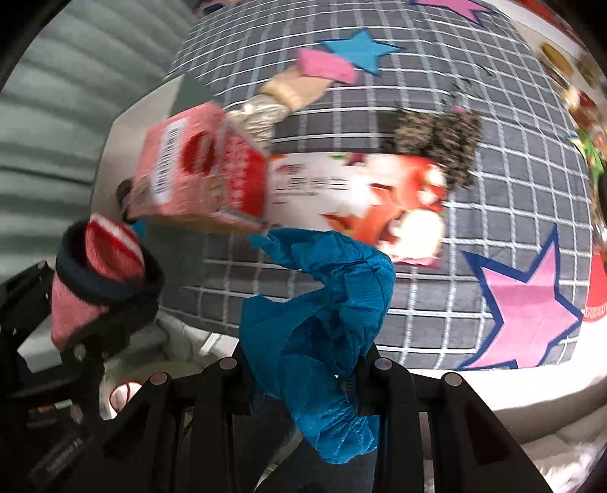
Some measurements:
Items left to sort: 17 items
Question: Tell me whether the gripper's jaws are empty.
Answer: No, there is a crumpled blue cloth between them.

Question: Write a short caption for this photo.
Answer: Gripper holding blue cloth above a checked surface

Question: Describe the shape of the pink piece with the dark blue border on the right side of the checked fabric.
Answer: It is shaped like a five-pointed star.

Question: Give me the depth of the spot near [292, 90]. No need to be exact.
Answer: Around 0.22 m.

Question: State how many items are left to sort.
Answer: 17 items

